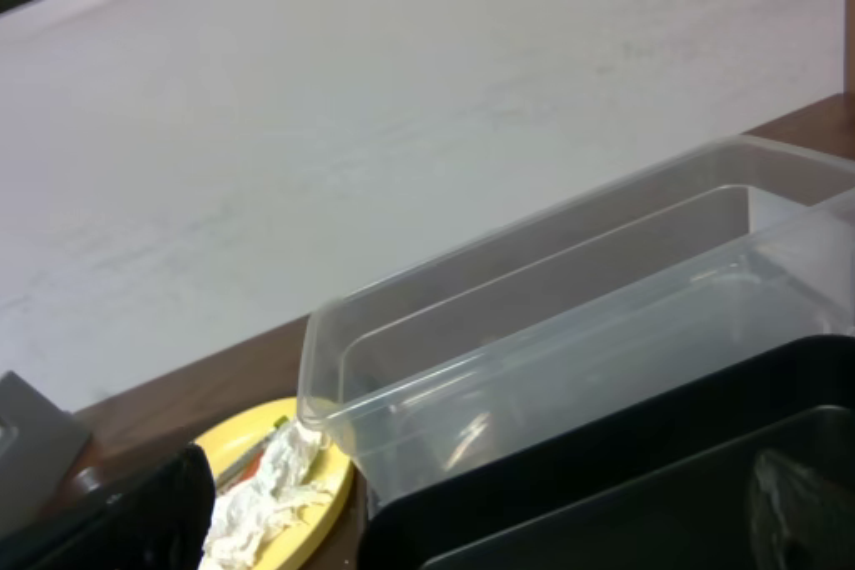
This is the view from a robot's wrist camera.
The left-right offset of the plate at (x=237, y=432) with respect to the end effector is 19.2 centimeters left.
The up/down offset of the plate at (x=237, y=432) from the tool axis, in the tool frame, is 21.0 centimeters down.
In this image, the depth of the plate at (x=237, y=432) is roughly 43.7 centimeters.
